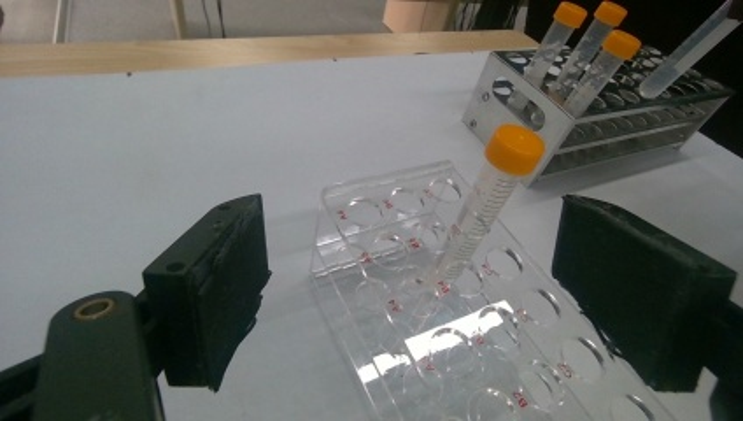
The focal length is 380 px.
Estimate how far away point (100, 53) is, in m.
0.381
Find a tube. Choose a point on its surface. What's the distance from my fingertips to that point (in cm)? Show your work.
Where the fingertips would meet: at (405, 217), depth ~ 11.2 cm
Tube: at (477, 211), depth ~ 17.1 cm
Forward = object depth - fingertip depth = 17.1 - 11.2 = 5.9 cm
Right of the fingertips ~ 3.8 cm
Down from the fingertips ~ -0.2 cm
Straight-line distance = sqrt(forward**2 + right**2 + down**2) = sqrt(5.9**2 + 3.8**2 + (-0.2)**2) = 7.0 cm
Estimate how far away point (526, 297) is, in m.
0.164
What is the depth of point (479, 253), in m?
0.175
